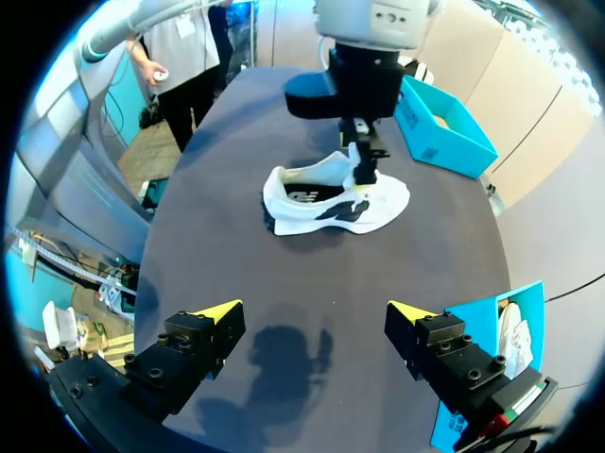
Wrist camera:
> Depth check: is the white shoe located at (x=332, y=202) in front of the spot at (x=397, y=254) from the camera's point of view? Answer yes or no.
yes
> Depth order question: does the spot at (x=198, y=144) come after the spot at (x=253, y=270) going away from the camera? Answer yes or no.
yes
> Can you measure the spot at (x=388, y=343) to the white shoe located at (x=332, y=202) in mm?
268 mm
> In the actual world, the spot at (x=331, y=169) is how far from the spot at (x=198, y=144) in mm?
389 mm
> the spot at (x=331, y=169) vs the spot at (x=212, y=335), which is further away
the spot at (x=331, y=169)
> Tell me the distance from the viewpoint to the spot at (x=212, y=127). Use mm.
468 mm
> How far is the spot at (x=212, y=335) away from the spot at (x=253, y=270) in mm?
265 mm
